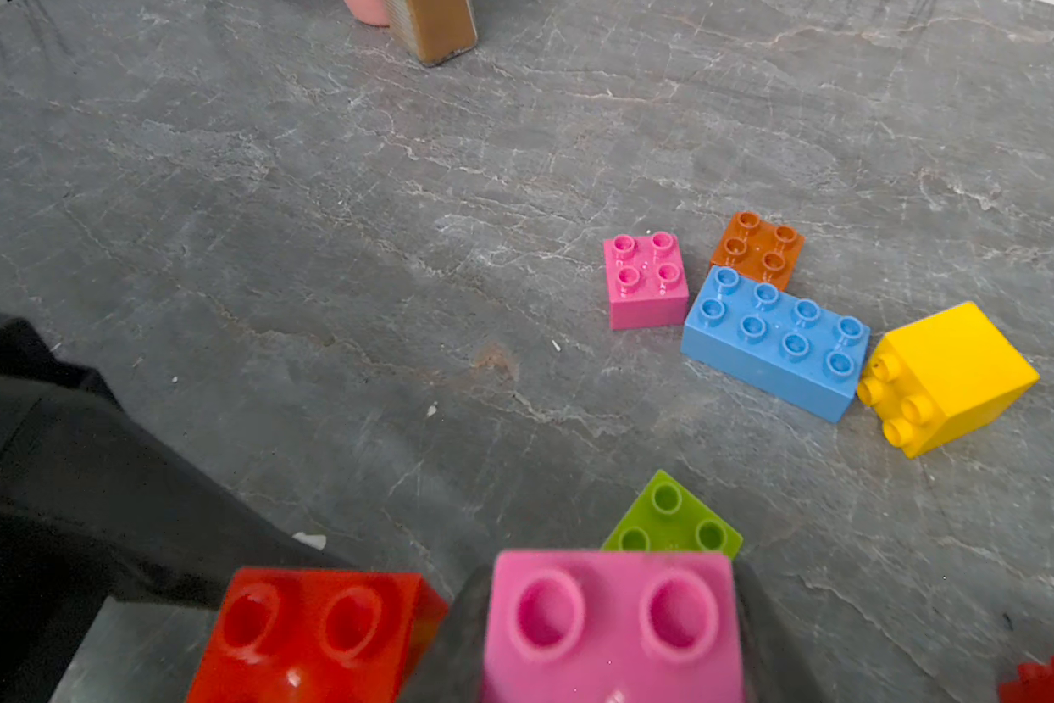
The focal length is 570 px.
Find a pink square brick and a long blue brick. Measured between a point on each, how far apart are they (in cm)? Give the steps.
Pink square brick: pixel (610, 650), depth ≈ 6.8 cm
Long blue brick: pixel (796, 350), depth ≈ 20.8 cm
Offset across the image ≈ 7.0 cm
Depth offset = 20.8 - 6.8 = 14.0 cm
Total distance = √(offset across the image² + depth offset²) = √(7.0² + 14.0²) = 15.7 cm
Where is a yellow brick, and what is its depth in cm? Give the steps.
Pixel: (943, 375)
Edges: (883, 427), (995, 327)
Apparent size = √((995 - 883)² + (427 - 327)²) = 150 px
Real size ≈ 5.0 cm
Distance = focal length × real size / apparent size = 570 × 5.0 / 150 = 19.0 cm
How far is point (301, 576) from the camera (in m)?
0.09
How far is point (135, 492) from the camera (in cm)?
10.2
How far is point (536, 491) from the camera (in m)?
0.20
